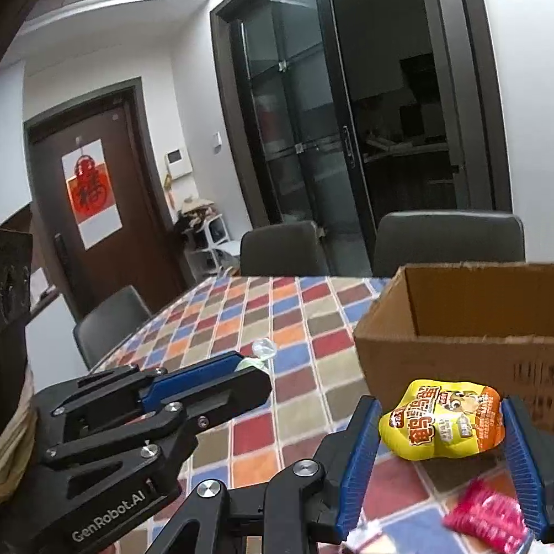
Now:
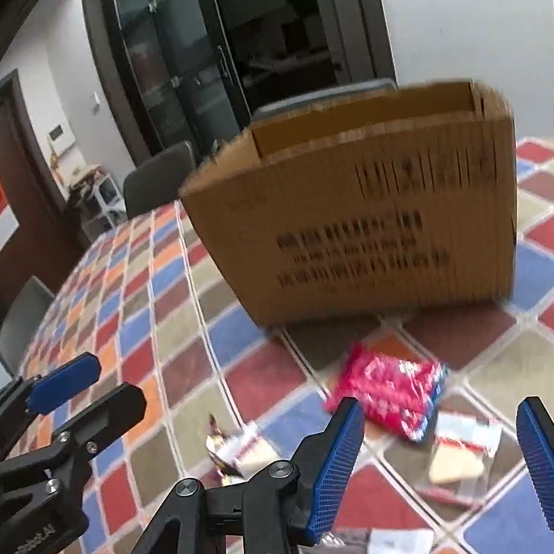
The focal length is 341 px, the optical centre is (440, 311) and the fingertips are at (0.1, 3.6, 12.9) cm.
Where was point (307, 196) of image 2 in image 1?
[470, 371]
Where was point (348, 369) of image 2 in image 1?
[467, 497]
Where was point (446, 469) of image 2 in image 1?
out of view
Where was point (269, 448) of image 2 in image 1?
[389, 542]
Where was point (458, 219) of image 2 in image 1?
out of view
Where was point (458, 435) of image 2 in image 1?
out of view
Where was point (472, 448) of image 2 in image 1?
out of view
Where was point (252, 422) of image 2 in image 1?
[375, 520]
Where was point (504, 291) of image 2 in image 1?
out of view
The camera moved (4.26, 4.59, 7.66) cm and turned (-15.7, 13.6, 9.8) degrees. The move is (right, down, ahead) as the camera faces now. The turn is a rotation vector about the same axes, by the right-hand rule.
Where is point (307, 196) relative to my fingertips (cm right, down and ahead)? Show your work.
Same point in image 1: (470, 371)
Lens distortion: too large to triangulate
Estimated depth ≈ 18.8 cm
Right of the camera ≈ -8.1 cm
Down from the camera ≈ -7.0 cm
Offset = (right, down, depth) - fingertips = (-8.1, -7.0, 18.8) - (0.1, 3.6, 12.9) = (-8.2, -10.6, 5.9) cm
Is that point where the fingertips would close? no
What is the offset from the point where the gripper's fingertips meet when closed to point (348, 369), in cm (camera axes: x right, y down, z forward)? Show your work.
Same point in image 1: (467, 497)
Lens distortion: too large to triangulate
Estimated depth ≈ 23.7 cm
Right of the camera ≈ -6.7 cm
Down from the camera ≈ 4.1 cm
Offset = (right, down, depth) - fingertips = (-6.7, 4.1, 23.7) - (0.1, 3.6, 12.9) = (-6.8, 0.5, 10.8) cm
Is that point where the fingertips would close? no
